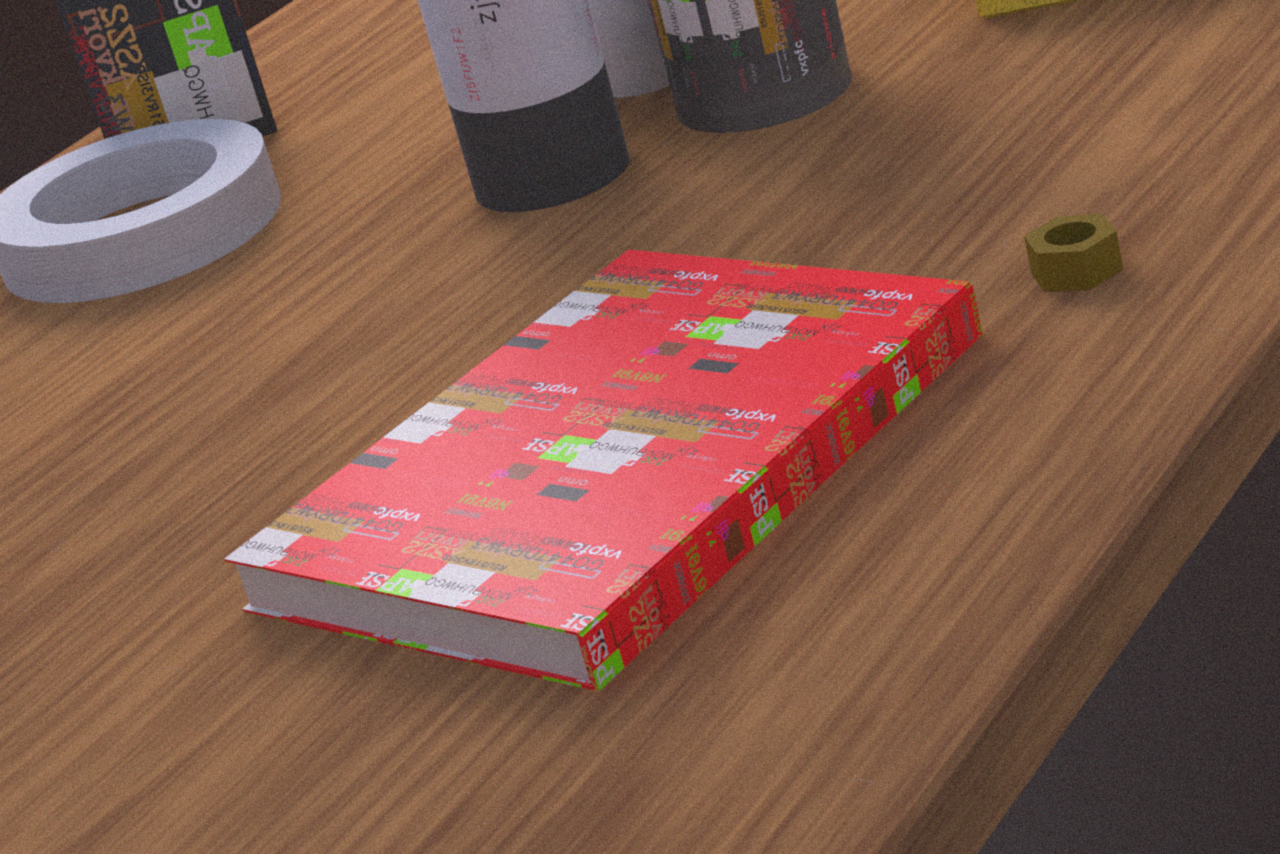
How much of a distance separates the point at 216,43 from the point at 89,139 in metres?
0.104

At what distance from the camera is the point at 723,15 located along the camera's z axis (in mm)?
1011

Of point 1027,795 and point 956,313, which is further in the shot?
point 1027,795

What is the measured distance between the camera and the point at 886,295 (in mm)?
837

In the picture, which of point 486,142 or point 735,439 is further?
point 486,142

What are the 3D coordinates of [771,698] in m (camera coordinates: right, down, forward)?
(0.033, 0.068, 0.692)

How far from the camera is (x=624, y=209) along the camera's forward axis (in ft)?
3.261

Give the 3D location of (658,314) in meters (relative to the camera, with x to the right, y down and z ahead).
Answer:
(0.006, -0.035, 0.864)

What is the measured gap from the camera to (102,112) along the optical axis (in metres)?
1.135

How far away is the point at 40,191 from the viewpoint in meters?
1.091

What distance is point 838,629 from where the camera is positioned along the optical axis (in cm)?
71.3

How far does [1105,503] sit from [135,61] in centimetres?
54.2

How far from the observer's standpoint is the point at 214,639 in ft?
2.582

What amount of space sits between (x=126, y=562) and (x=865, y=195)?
0.286 m

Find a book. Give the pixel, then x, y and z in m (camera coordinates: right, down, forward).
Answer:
(607, 462), at (-0.009, 0.010, 0.785)

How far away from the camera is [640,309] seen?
2.857 ft

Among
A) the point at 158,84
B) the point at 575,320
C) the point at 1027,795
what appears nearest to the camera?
the point at 575,320

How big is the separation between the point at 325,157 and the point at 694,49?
0.582 ft
